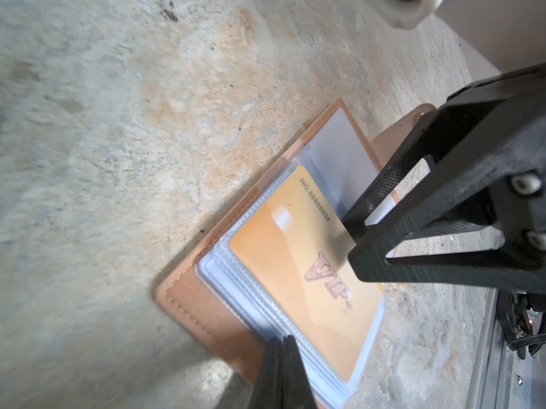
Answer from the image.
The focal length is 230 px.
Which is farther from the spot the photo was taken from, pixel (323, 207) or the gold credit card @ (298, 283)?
Pixel (323, 207), by depth.
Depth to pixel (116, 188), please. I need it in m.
0.081 metres, roughly.
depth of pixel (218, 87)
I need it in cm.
About 11.4 centimetres.
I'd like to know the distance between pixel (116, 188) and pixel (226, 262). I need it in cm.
Straight line: 4.5 centimetres.
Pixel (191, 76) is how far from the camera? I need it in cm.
I'd estimate 10.7 centimetres.
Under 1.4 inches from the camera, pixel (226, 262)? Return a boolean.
false
